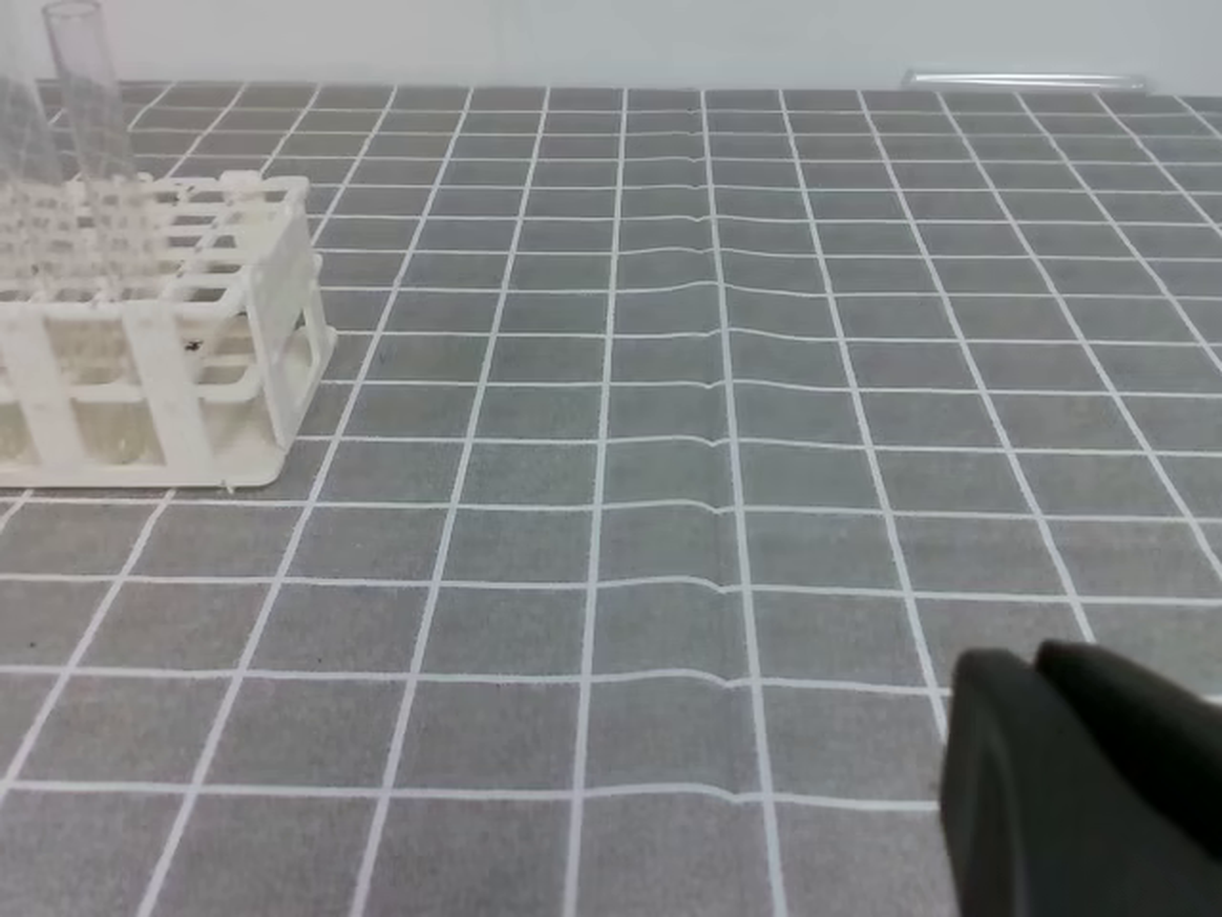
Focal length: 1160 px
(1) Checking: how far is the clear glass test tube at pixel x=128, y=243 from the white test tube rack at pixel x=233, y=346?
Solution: About 4.9 cm.
